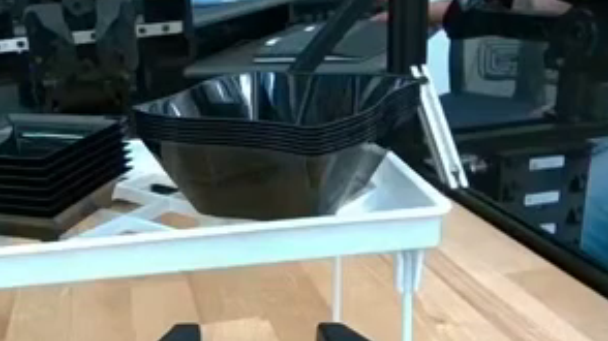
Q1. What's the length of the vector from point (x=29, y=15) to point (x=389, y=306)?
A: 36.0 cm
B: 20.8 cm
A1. A

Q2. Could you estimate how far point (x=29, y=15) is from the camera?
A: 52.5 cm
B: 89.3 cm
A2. A

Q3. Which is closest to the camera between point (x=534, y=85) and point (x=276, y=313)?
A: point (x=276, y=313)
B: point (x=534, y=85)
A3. A

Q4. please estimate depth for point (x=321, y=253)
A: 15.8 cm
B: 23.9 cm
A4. B

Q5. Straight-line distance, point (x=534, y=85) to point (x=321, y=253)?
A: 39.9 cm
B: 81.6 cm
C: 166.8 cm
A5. B

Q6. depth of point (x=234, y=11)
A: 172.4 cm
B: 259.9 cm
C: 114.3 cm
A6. A

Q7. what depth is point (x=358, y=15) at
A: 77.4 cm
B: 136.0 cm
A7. A

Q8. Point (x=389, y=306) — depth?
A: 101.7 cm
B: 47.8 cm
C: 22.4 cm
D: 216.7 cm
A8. B

